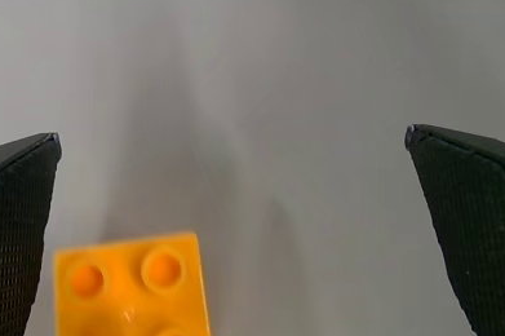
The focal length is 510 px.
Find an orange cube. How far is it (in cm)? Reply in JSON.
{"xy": [131, 308], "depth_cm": 10.7}
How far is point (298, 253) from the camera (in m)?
0.137
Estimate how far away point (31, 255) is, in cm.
8.5
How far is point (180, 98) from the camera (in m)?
0.158
